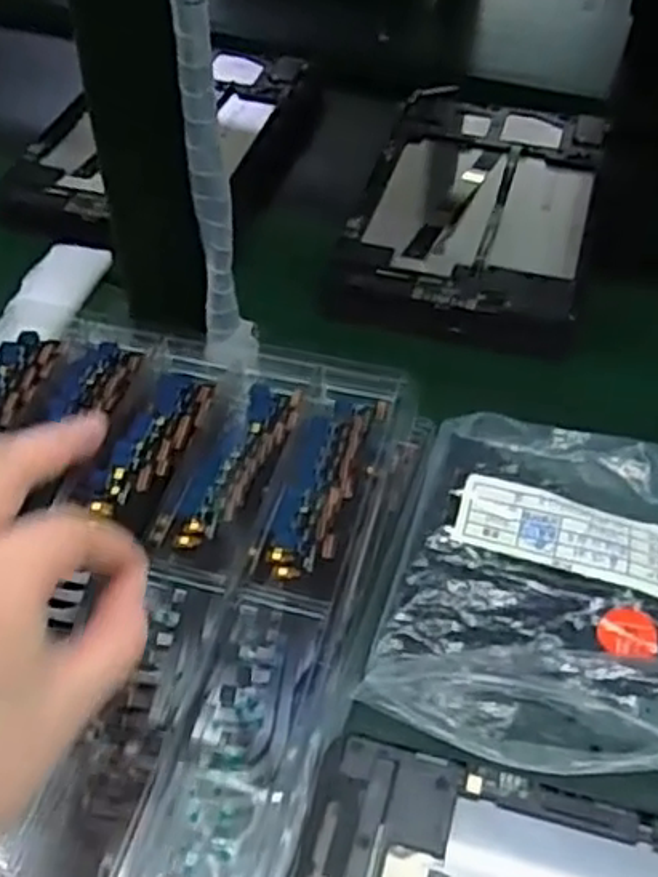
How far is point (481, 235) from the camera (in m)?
0.583
